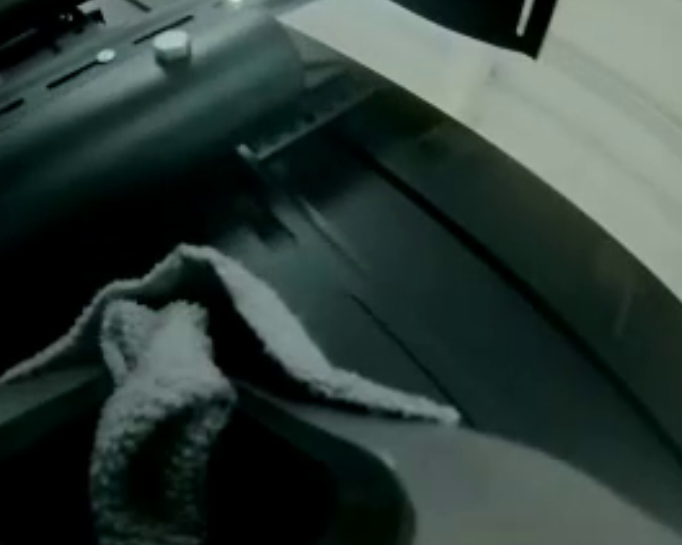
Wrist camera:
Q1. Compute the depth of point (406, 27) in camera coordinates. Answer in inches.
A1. 65.0 in

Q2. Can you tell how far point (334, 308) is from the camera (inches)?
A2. 8.7 in

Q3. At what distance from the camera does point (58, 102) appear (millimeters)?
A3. 149 mm

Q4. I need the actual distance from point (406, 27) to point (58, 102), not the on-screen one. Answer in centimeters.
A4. 186.7 cm

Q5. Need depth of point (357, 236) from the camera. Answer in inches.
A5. 9.7 in

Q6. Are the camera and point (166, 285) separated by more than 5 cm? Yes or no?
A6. yes

